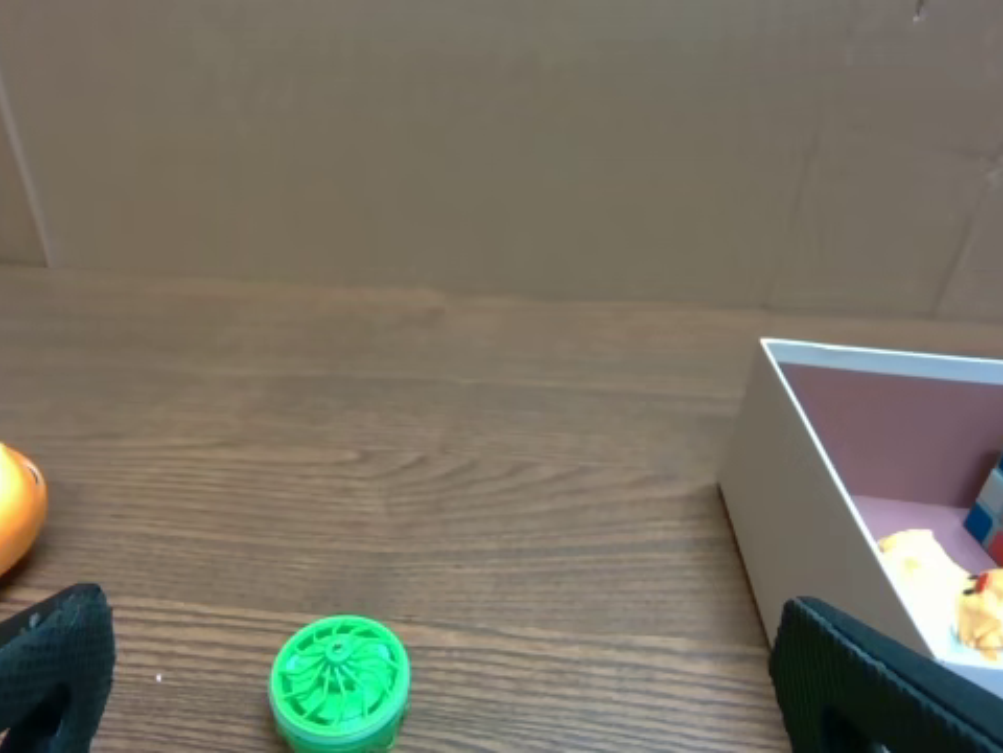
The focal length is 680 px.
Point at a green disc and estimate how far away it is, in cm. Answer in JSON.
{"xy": [341, 678], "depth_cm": 24.2}
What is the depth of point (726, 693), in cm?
27.1
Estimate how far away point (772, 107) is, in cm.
51.4
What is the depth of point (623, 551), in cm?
33.8
